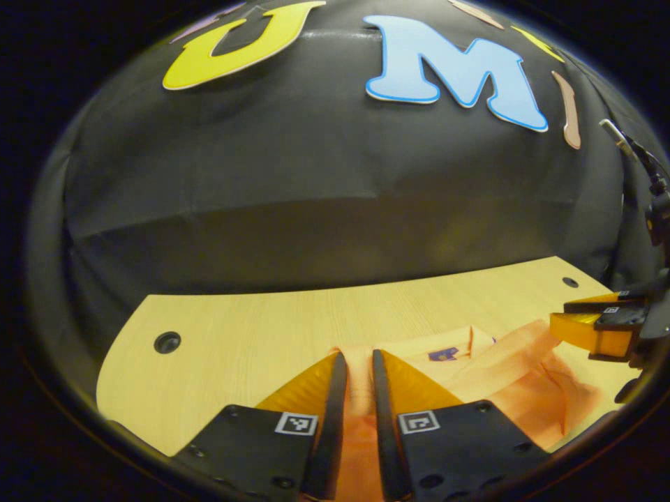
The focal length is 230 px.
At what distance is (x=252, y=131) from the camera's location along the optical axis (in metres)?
0.270

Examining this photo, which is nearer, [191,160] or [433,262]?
[191,160]

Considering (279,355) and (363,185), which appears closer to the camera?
(279,355)

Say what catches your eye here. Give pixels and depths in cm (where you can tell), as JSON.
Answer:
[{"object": "small dark label", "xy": [443, 353]}, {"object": "pale wooden worktop", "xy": [246, 328], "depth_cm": 29.4}, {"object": "shirt", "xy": [518, 376]}]

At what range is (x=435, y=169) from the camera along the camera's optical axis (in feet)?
1.004

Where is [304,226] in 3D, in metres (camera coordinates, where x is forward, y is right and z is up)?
(0.341, -0.047, 0.043)

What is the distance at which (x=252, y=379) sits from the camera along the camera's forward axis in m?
0.209

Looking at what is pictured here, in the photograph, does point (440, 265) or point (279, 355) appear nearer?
point (279, 355)

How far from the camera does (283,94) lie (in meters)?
0.248

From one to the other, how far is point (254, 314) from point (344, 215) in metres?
0.225

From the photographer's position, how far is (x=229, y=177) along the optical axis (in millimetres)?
297

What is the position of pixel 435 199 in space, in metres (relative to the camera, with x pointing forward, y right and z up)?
(0.330, 0.162, 0.098)

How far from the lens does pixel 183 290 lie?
1.268 feet

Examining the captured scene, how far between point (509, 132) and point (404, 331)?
454 mm

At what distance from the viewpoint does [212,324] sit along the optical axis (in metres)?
0.298

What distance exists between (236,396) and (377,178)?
37.6cm

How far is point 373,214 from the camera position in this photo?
1.108ft

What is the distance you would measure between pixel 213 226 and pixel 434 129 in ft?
1.294
